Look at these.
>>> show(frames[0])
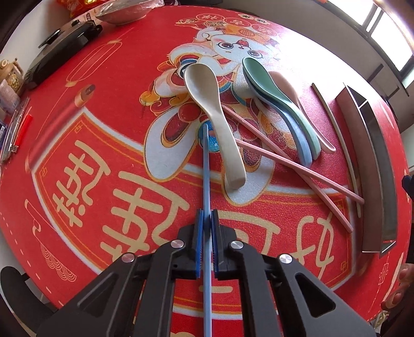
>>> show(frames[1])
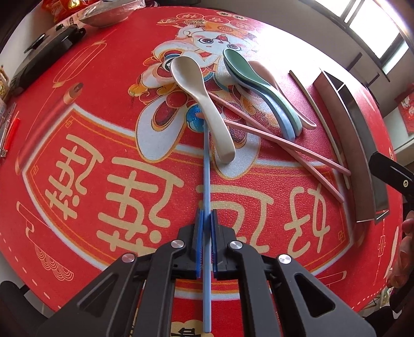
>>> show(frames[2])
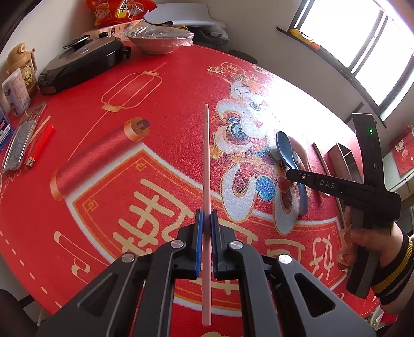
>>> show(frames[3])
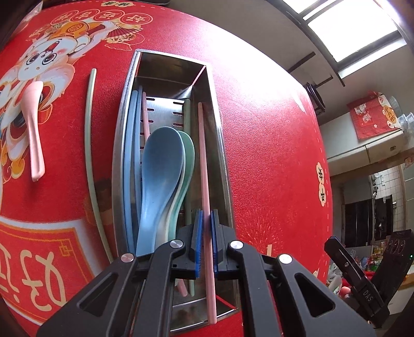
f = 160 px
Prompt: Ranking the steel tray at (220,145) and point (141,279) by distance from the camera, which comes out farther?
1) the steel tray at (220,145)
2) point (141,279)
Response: 1

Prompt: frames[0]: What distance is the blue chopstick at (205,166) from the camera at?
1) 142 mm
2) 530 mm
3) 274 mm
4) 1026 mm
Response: 1

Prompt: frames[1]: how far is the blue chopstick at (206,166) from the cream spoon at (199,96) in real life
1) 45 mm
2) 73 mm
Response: 2

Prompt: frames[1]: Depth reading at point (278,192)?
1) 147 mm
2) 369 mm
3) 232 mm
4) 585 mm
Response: 1

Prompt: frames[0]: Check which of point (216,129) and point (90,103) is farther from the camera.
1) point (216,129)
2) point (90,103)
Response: 2

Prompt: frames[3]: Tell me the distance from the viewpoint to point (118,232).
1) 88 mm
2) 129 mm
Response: 1

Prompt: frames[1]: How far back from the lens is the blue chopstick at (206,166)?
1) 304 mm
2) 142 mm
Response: 2

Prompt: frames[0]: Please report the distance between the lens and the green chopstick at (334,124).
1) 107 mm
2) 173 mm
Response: 2

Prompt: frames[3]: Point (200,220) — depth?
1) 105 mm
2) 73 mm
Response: 1

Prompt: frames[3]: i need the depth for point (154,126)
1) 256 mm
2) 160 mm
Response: 2

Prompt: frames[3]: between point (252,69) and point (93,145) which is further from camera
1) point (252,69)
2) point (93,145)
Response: 1

